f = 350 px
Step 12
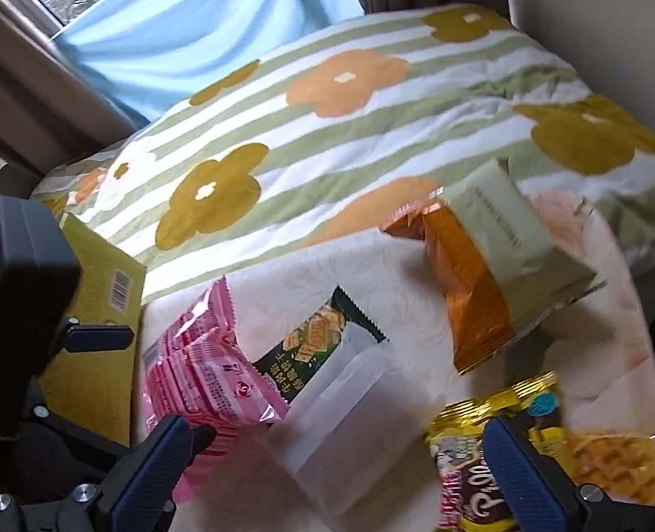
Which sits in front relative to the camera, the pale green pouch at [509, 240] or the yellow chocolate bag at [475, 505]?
The yellow chocolate bag
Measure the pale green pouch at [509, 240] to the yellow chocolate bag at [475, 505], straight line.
About 13.1 cm
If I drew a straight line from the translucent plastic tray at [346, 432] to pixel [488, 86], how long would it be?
About 68.0 cm
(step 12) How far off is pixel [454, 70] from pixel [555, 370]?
About 69.1 cm
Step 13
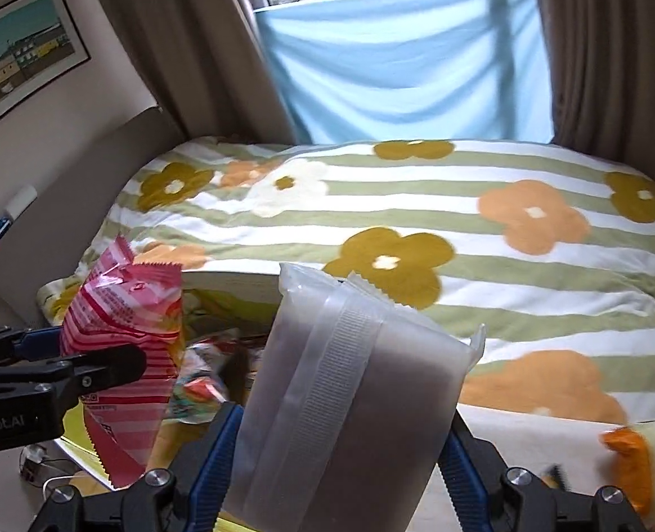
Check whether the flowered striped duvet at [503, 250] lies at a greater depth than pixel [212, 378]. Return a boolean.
True
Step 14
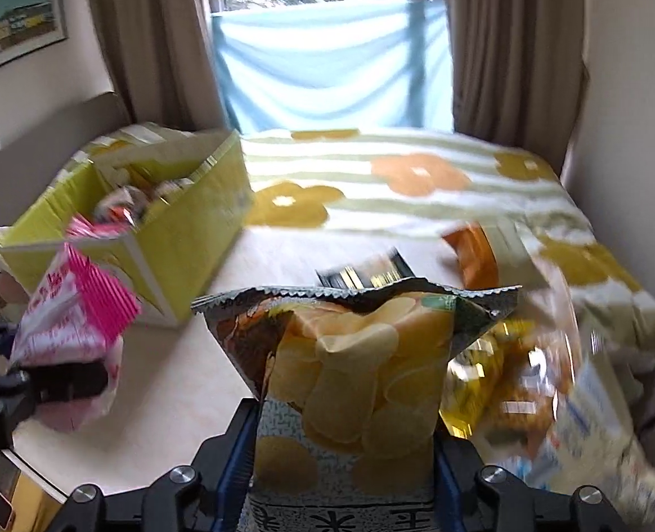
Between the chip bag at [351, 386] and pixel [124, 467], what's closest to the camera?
The chip bag at [351, 386]
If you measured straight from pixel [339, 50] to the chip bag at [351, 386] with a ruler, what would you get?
About 164.0 cm
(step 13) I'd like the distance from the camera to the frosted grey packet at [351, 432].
About 9.0 cm
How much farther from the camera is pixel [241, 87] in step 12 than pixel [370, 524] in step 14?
82.2 cm
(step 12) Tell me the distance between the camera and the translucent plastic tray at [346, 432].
About 16.7 cm
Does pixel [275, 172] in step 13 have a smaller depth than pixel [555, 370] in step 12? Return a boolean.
False
